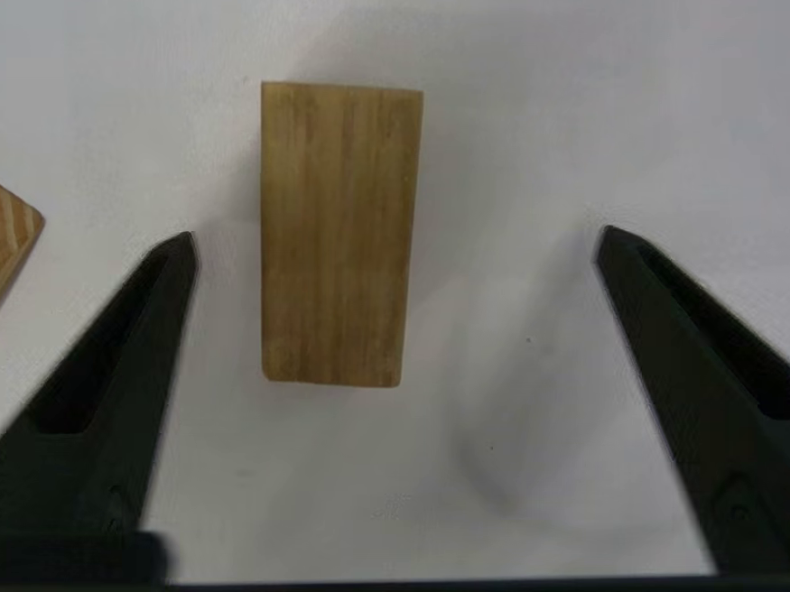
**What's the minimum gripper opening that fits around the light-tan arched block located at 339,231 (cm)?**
I'd say 2.9 cm.

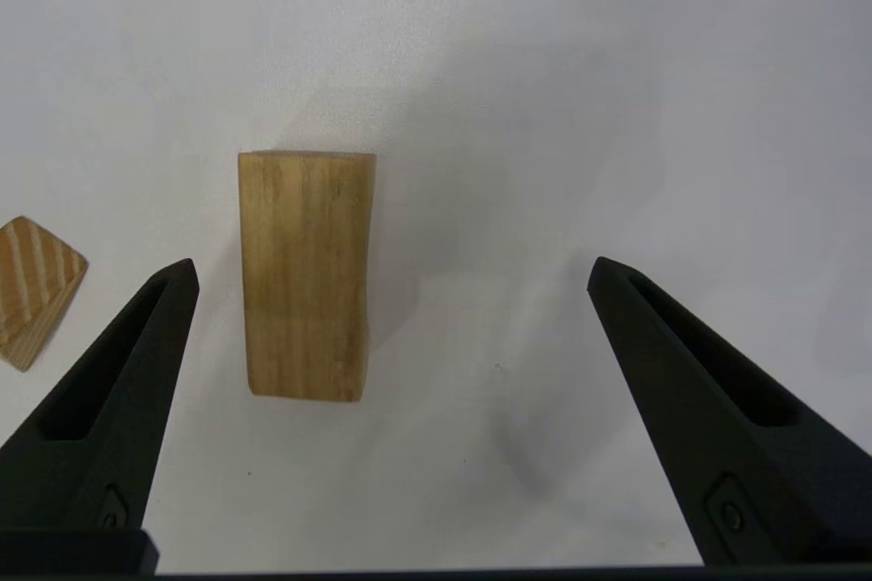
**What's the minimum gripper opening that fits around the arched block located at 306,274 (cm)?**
I'd say 3.0 cm.

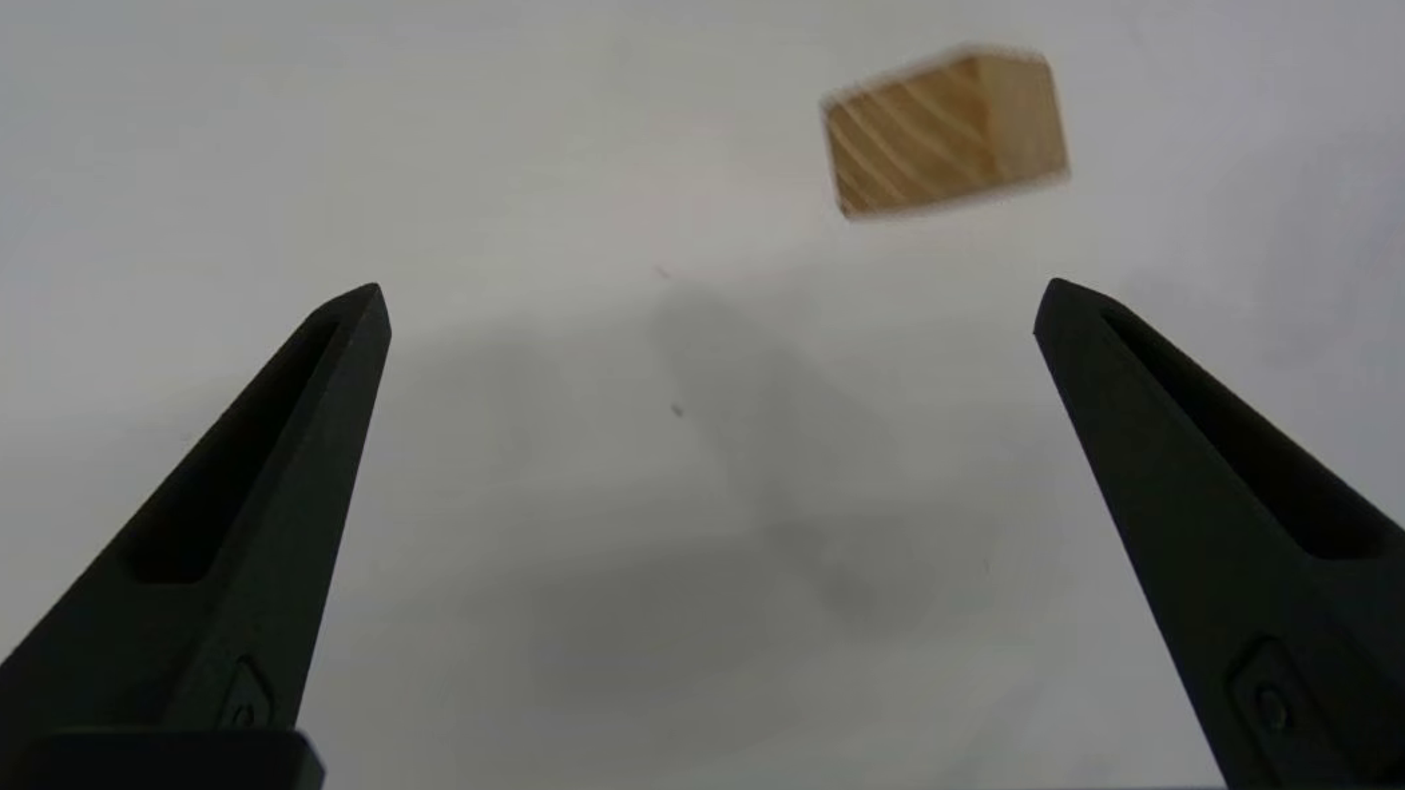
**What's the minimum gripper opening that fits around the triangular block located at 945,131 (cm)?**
I'd say 2.7 cm.

